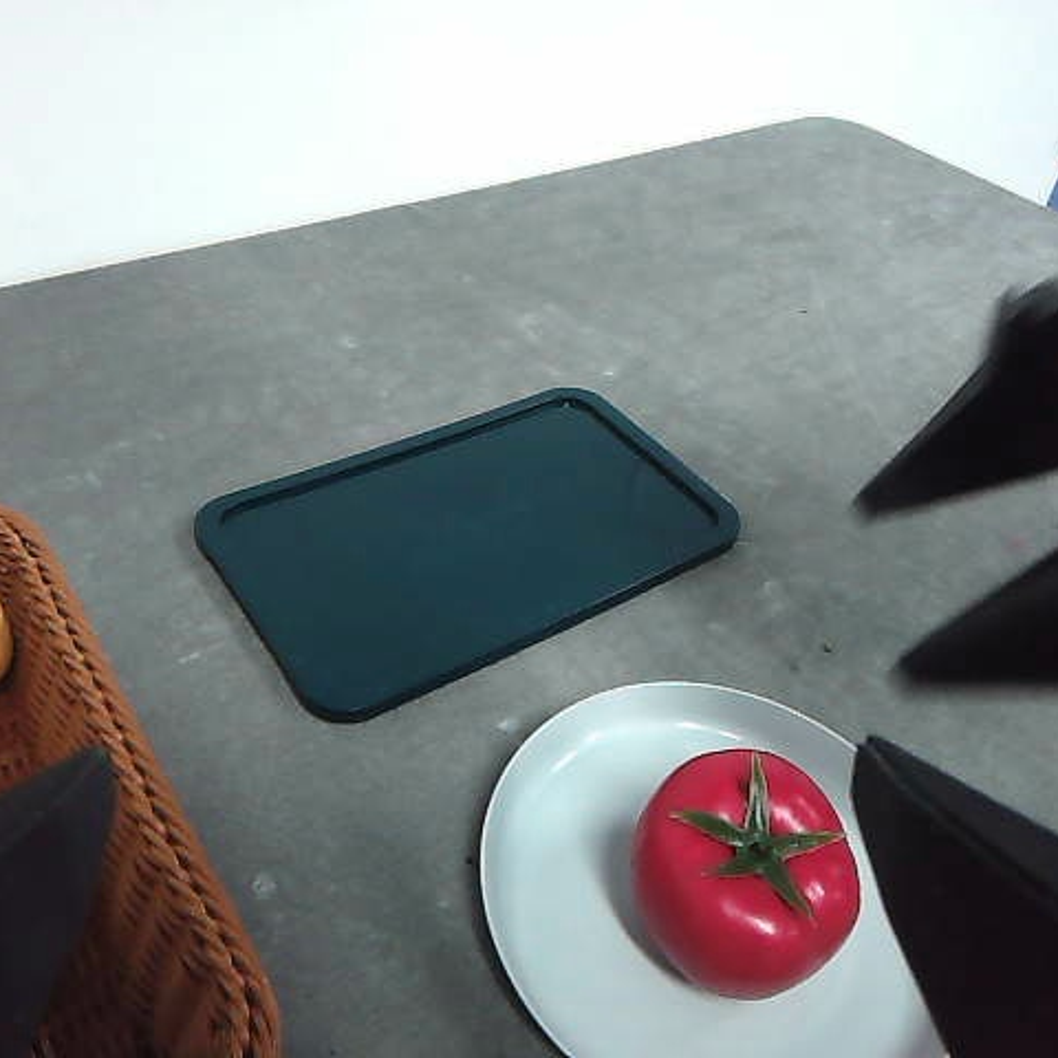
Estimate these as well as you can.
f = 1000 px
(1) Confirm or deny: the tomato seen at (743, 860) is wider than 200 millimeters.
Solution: no
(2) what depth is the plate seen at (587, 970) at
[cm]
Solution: 37.0 centimeters from the camera.
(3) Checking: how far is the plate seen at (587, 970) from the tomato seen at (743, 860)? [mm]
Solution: Roughly 74 millimeters.
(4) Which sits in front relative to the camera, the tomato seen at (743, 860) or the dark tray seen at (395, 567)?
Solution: The closer one is the tomato.
